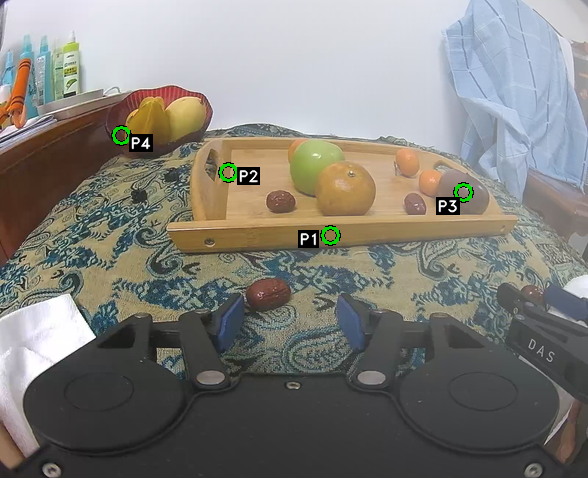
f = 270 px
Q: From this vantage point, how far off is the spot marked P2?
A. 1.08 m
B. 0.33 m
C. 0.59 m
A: B
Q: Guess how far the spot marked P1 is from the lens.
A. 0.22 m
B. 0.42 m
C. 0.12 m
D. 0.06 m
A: A
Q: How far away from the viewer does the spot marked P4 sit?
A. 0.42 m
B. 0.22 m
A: A
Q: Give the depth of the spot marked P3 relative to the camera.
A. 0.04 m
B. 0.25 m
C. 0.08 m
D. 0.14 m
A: B
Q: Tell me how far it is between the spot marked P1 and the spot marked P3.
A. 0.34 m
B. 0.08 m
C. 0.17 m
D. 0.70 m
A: C
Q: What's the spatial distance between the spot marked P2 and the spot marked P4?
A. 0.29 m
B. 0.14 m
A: A
